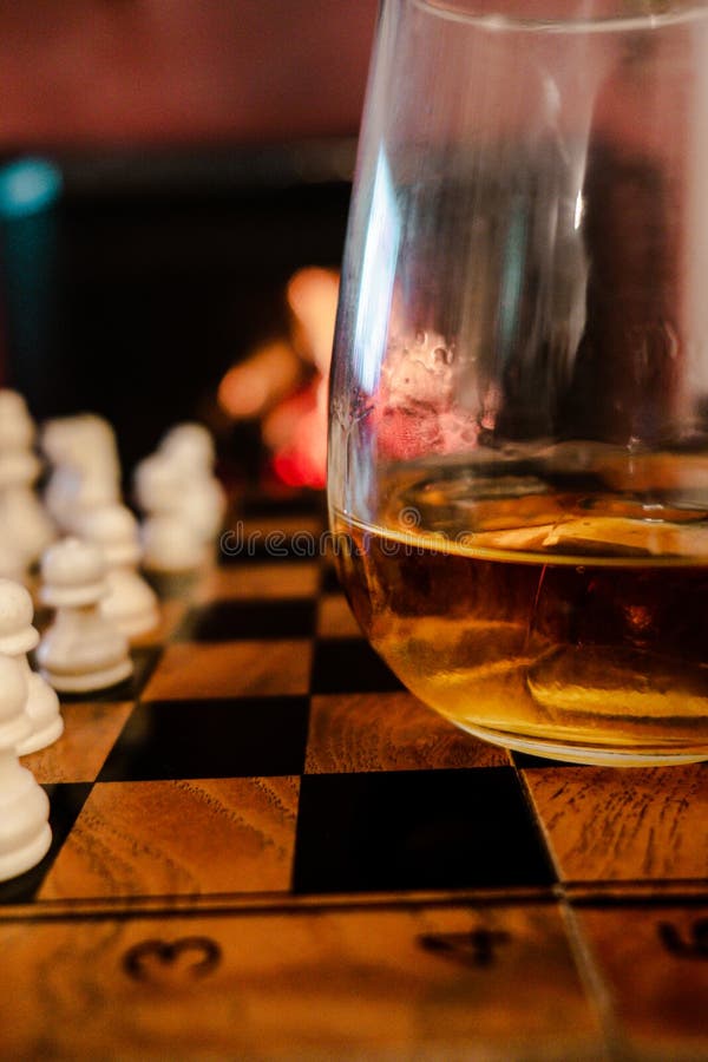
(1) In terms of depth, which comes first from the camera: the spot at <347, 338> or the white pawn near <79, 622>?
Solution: spot at <347, 338>
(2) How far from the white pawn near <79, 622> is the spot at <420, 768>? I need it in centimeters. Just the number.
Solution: 10.4
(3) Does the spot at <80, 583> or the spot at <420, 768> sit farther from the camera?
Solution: spot at <80, 583>
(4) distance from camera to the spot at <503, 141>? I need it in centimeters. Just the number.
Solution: 30.4
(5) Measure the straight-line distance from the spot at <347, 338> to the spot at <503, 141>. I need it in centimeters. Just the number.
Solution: 4.9
